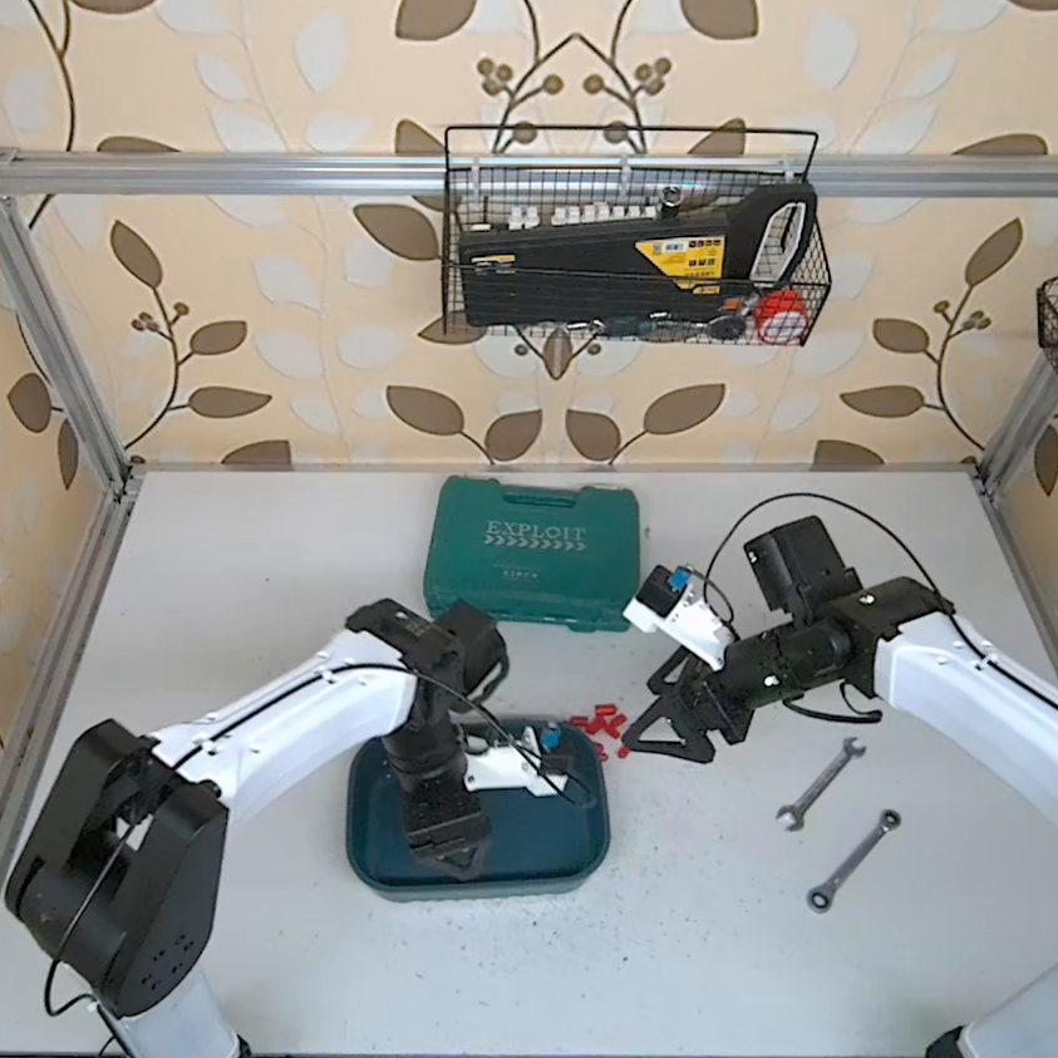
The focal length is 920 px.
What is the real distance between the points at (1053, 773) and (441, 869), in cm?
45.7
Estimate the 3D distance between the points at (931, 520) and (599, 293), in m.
0.584
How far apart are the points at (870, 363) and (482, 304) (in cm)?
53.4
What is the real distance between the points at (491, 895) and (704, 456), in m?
0.661
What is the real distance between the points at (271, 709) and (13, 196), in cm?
73.3
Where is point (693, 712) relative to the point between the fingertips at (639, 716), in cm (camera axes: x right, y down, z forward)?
3.0, -1.8, -8.9
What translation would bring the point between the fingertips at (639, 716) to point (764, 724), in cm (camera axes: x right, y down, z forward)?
9.2, -0.5, -7.3
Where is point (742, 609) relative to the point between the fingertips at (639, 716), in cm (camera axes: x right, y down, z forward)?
7.1, -10.0, -8.2
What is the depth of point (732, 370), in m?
1.148
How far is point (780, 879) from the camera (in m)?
0.888
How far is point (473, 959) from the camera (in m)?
0.842
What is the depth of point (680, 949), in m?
0.847
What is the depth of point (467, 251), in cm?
83.9
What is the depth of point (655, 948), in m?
0.849
